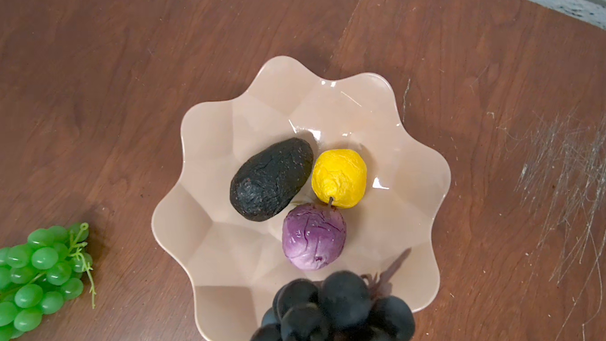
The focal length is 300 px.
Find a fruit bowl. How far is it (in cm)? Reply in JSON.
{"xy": [226, 249], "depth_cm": 29.0}
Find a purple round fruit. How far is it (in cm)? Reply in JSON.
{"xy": [313, 226], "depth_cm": 25.8}
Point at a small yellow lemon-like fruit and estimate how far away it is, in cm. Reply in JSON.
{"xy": [340, 172], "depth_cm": 28.5}
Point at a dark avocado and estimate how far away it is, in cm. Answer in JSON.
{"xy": [271, 176], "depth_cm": 26.7}
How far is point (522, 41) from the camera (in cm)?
36.1
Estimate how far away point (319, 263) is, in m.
0.266
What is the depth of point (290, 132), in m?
0.317
